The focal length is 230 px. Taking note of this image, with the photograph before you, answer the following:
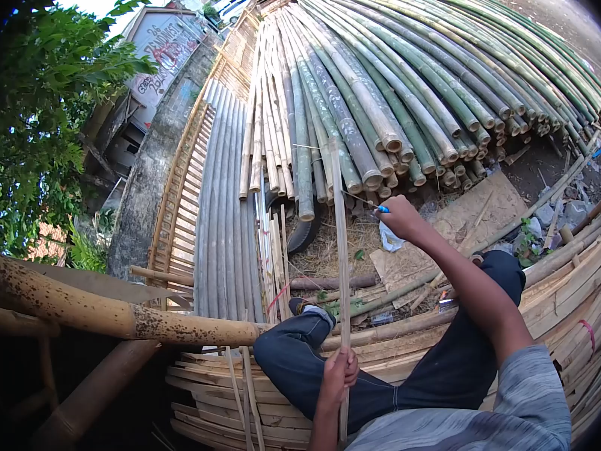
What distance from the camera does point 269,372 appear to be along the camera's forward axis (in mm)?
483

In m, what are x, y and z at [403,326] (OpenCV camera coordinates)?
(0.325, 0.321, 0.629)

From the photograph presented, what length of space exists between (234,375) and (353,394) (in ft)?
1.847

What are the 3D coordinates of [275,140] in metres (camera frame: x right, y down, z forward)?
(-0.212, -0.726, 1.878)

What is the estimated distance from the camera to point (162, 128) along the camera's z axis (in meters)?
4.684

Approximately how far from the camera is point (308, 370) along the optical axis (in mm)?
462

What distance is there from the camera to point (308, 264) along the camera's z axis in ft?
5.486

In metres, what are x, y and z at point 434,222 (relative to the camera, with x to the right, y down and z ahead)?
(0.908, -0.018, 1.375)

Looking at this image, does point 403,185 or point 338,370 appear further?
point 403,185

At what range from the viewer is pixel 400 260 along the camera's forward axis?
1346 mm

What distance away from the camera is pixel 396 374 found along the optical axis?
0.496 metres

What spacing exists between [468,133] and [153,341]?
1592 mm

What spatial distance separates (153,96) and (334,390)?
700.3cm

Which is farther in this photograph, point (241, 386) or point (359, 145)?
point (359, 145)

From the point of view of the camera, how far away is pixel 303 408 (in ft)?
1.484

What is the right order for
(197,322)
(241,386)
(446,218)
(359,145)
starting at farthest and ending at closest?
1. (446,218)
2. (359,145)
3. (241,386)
4. (197,322)

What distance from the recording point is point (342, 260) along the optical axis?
1.342ft

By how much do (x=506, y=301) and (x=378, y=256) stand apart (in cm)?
120.5

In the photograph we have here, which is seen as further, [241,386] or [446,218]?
[446,218]

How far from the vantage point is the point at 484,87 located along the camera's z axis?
78.4cm

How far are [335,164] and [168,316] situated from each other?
49.9cm

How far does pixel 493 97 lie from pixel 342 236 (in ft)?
4.137

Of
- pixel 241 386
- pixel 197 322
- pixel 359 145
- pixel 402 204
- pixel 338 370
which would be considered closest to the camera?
pixel 338 370
